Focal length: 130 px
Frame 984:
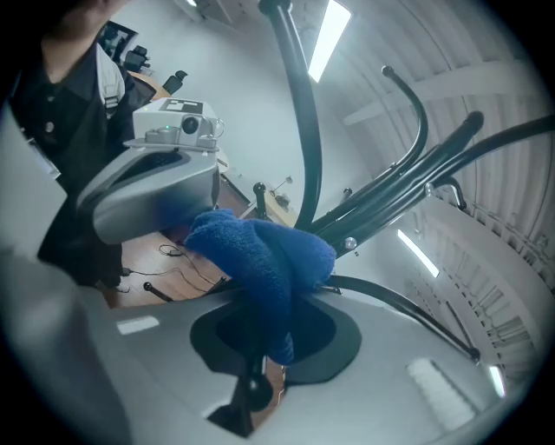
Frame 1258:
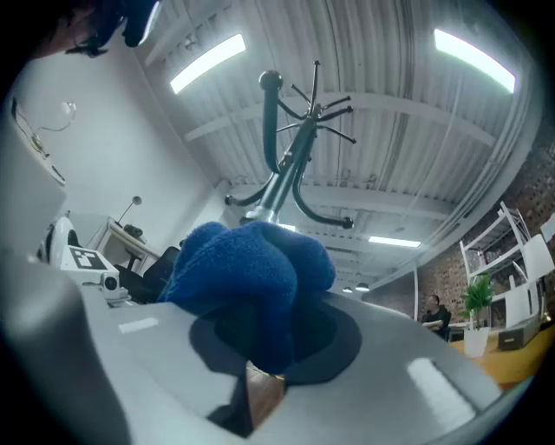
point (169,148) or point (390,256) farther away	point (390,256)
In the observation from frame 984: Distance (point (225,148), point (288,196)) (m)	1.73
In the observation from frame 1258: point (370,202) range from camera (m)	2.03
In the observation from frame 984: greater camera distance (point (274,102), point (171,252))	point (274,102)
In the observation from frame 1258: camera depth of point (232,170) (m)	2.88
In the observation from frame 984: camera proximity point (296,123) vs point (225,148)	point (296,123)
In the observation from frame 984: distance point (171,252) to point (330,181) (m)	2.96
